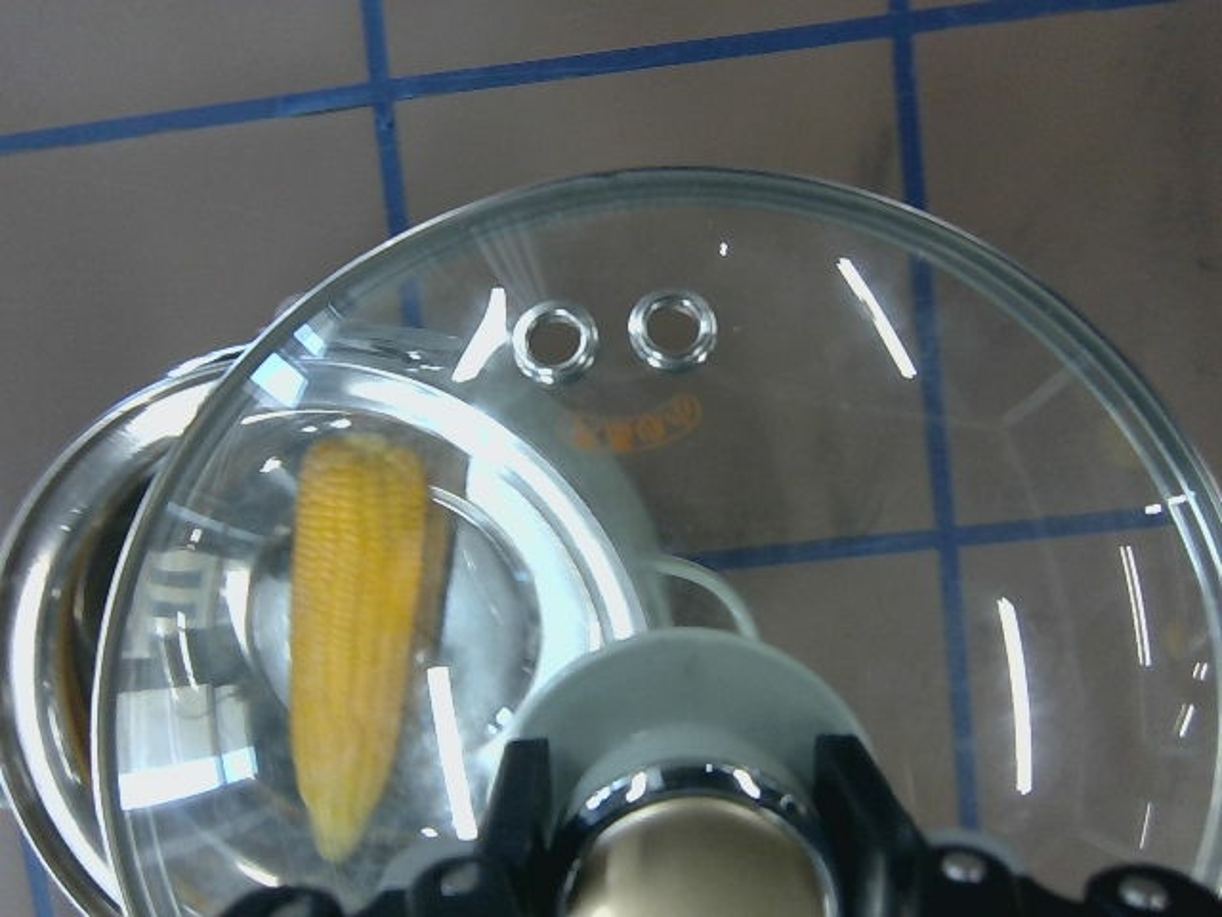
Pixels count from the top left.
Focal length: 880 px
Input: Edge to edge, how wide is the corn in cm? Leave out the unit.
Output: 3.5
Input: How long does the corn measure from end to end in cm? Leave out the unit.
Output: 11.2
